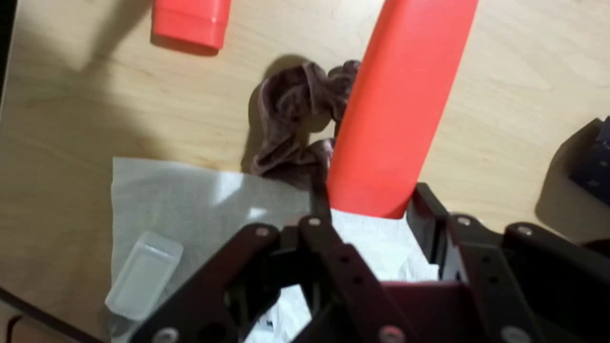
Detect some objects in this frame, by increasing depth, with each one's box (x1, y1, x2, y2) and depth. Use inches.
1. red plastic cap: [153, 0, 231, 50]; 8.0 in
2. brown velvet scrunchie: [251, 61, 360, 189]; 9.0 in
3. clear plastic container: [105, 232, 183, 321]; 9.5 in
4. white tissue: [112, 158, 437, 343]; 10.1 in

